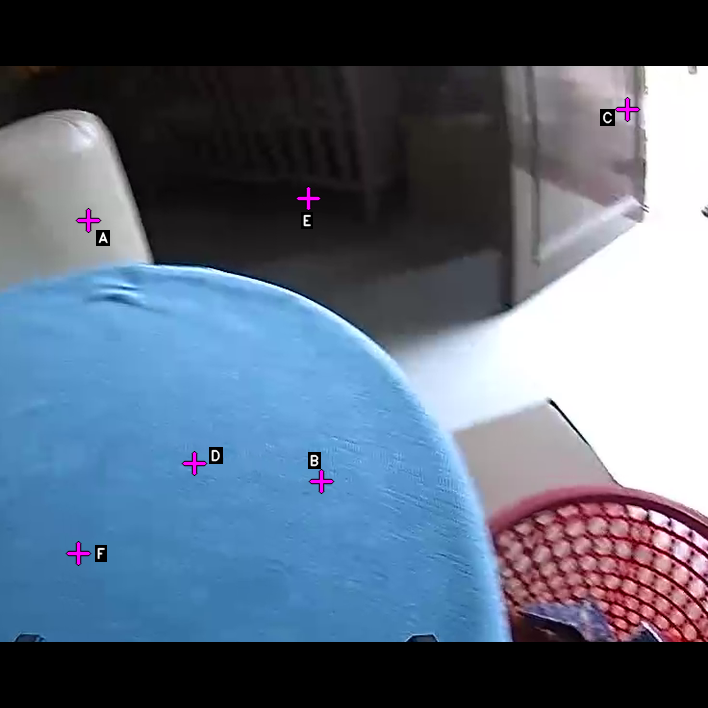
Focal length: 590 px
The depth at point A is 32.7 in.
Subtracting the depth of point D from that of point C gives 54.5 in.
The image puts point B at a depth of 12.8 in.
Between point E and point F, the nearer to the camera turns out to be point F.
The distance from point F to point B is 5.8 in.
